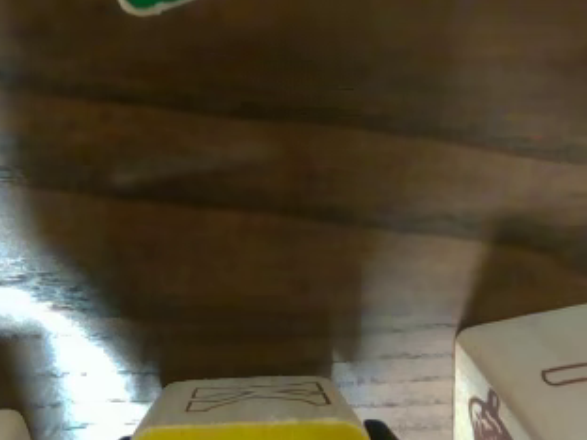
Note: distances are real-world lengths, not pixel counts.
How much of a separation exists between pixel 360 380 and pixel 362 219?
31 millimetres

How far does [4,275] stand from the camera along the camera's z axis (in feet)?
0.29

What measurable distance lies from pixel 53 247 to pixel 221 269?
0.03 metres

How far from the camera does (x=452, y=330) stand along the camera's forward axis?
10.8cm

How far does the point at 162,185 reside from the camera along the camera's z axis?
0.287ft

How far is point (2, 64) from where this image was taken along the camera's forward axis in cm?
7.7

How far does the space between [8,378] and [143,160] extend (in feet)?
0.14

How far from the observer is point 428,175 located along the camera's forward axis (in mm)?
96

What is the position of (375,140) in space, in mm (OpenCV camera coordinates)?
(12, -12, 92)

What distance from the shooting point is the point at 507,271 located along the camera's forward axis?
0.11m

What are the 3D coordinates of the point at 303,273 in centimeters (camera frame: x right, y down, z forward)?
(0.1, 0.9, 9.8)

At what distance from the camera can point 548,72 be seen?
9.3 cm

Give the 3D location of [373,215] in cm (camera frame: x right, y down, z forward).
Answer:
(1.2, -0.1, 9.6)

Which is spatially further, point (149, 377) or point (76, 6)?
point (149, 377)

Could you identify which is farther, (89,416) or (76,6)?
(89,416)

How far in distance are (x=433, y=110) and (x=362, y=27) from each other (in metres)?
0.02

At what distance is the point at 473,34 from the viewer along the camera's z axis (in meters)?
0.09

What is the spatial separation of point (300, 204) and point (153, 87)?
27 mm

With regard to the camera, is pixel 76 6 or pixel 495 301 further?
pixel 495 301

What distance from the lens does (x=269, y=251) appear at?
9.5 cm
